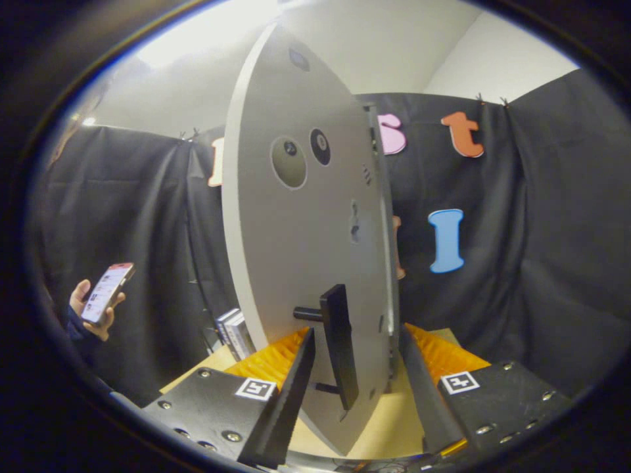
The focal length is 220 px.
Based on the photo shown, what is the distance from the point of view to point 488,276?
2.233ft

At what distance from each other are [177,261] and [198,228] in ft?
0.704

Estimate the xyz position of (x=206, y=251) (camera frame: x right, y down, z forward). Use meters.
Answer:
(-0.544, 0.079, 0.965)

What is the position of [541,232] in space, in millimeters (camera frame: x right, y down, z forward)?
(867, -32, 490)

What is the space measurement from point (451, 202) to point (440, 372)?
84.2 centimetres

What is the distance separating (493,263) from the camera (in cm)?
66.5

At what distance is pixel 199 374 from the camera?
0.067 m

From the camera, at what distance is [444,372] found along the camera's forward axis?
6.6 centimetres

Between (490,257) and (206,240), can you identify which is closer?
(490,257)

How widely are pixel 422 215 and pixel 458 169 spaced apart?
0.283m

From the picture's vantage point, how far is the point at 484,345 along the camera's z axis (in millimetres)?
687

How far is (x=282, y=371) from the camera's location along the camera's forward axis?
8.6 centimetres

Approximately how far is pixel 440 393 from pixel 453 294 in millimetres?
897

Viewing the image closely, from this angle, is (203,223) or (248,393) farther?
(203,223)

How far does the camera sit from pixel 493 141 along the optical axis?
60.9 cm

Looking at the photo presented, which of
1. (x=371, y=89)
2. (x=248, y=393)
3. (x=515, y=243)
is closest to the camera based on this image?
(x=248, y=393)

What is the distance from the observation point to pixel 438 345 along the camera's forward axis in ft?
0.300

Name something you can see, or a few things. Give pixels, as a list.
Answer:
- open cabinet door [304,223]
